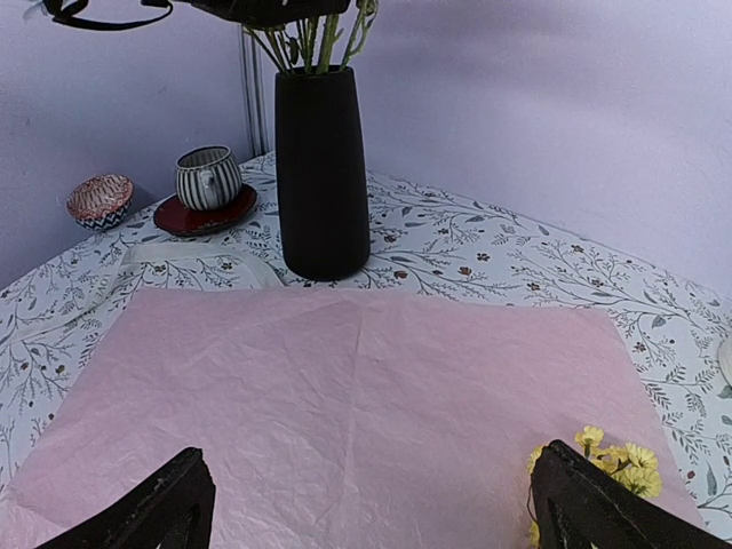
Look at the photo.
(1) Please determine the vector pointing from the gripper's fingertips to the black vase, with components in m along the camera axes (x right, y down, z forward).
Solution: (-0.043, -0.145, 0.252)
